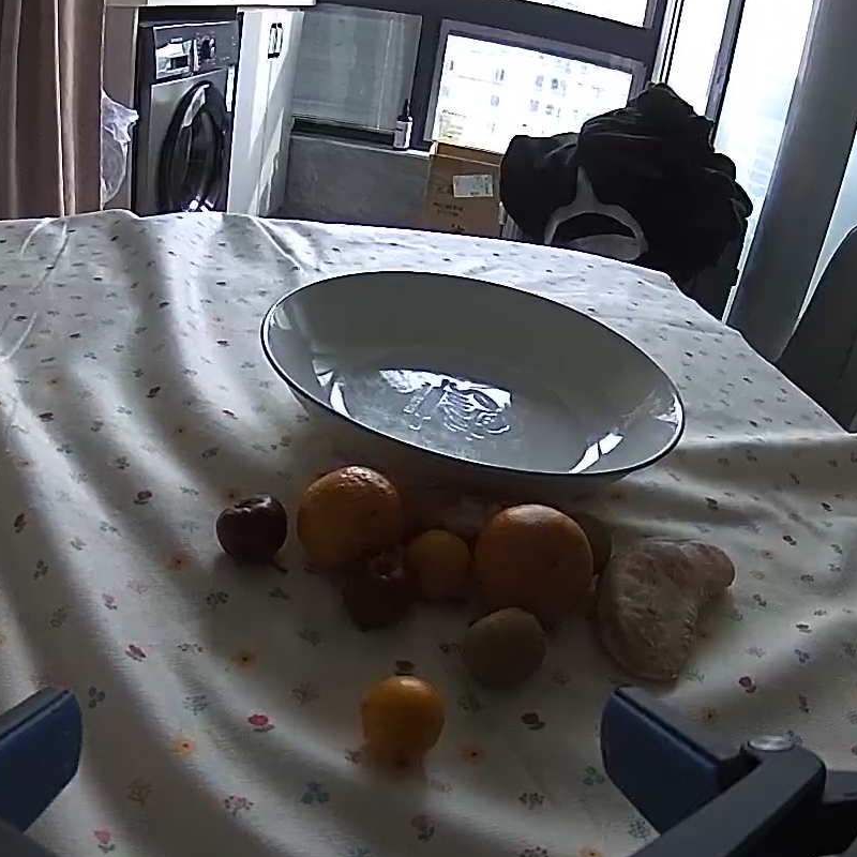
Which should a helper touch first if told to work through the objects from left to right in this photo, the peeled pomelo segment or the green-brown kiwi?
A) the green-brown kiwi B) the peeled pomelo segment
-> A) the green-brown kiwi
Would the peeled pomelo segment be on the right or left hand side of a person facing the camera head-on?
A) left B) right
-> A) left
Sweeping your eyes across from the left edge, would the white bowl at (621,374) be seen after or before the midpoint?
A) before B) after
-> B) after
